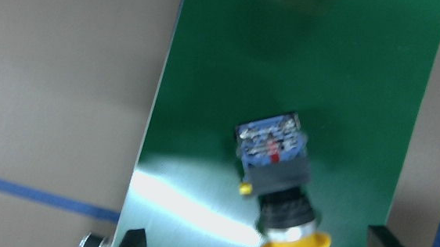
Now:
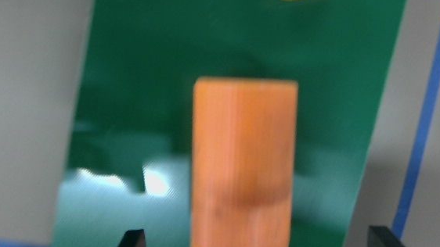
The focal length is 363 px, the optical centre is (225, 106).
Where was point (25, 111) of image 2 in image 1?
[115, 87]
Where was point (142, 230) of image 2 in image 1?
on the gripper
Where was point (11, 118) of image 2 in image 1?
[103, 92]
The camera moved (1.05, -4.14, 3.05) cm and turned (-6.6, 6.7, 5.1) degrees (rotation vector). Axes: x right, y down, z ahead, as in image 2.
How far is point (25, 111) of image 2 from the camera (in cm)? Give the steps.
Same point in image 1: (115, 87)
Lens distortion: small
With the camera's turn undone = (115, 87) rotated by (6.6, -6.7, -5.1) degrees = (62, 55)
Disparity in y = 55 − 111 = -56 px
Pixels from centre = 55 − 106 = -51 px
Depth = (focal length × move down − pixels from centre × move ahead) ÷ disparity = (363 × (-4.14) − (-51) × 3.05) ÷ (-56) = (-1502.82 − (-155.55)) ÷ (-56) = -1347.27 ÷ (-56) = 24.1 cm
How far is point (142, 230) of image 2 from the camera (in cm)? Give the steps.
Same point in image 1: it moves with the camera, so can't triangulate
Depth by eye ≈ 14.4 cm
